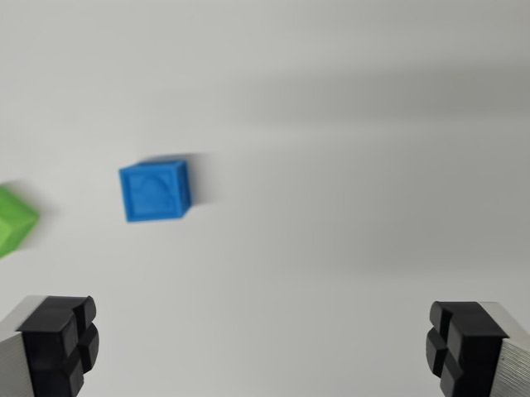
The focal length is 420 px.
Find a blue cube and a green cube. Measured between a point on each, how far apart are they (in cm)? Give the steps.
Blue cube: pixel (155, 188), depth ≈ 40.5 cm
Green cube: pixel (14, 219), depth ≈ 42.2 cm
Offset across the image ≈ 14.8 cm
Depth offset = 42.2 − 40.5 = 1.7 cm
Total distance = √(offset across the image² + depth offset²) = √(14.8² + 1.7²) = 14.9 cm
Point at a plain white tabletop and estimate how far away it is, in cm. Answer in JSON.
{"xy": [348, 165], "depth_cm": 45.2}
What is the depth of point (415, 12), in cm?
42.3
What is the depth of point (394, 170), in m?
0.45
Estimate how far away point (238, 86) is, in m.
0.44
